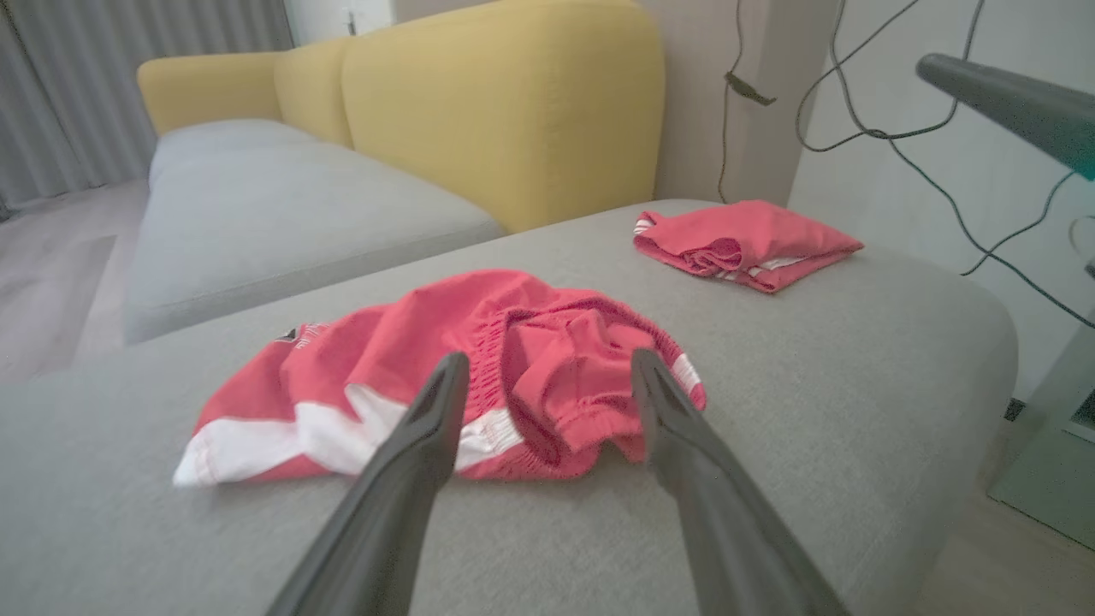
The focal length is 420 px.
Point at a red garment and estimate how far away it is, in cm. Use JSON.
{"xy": [747, 242], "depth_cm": 38.5}
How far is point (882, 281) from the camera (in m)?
0.435
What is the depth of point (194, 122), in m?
2.109
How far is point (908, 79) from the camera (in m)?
0.606
